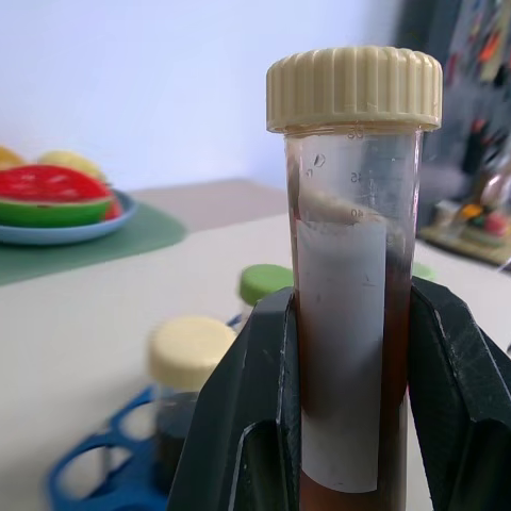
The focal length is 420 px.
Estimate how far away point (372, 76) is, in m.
0.068
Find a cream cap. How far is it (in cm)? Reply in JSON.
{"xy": [363, 84], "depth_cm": 6.8}
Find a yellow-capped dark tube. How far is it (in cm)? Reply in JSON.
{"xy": [353, 111], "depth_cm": 6.9}
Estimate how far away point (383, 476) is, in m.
0.087
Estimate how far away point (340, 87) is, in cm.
6.8
